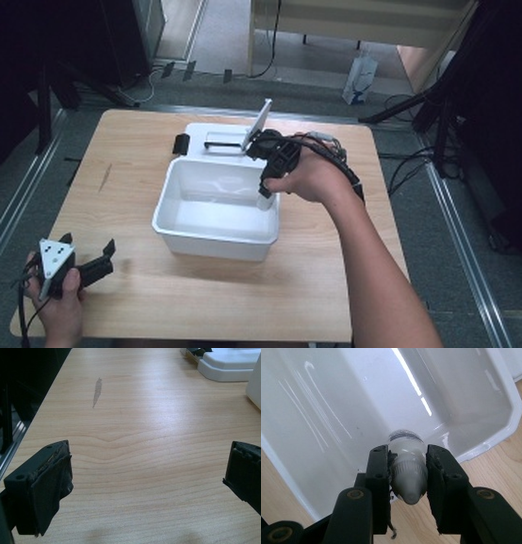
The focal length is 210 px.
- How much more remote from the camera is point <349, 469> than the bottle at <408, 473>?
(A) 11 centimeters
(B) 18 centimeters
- B
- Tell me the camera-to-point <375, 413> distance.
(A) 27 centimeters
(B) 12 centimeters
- A
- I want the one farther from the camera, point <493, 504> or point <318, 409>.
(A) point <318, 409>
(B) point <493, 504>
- A
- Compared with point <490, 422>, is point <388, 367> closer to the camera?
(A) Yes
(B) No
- B
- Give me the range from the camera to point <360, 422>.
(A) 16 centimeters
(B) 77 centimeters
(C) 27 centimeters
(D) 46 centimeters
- C
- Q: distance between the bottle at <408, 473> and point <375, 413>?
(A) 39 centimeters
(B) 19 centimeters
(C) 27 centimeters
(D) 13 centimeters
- B
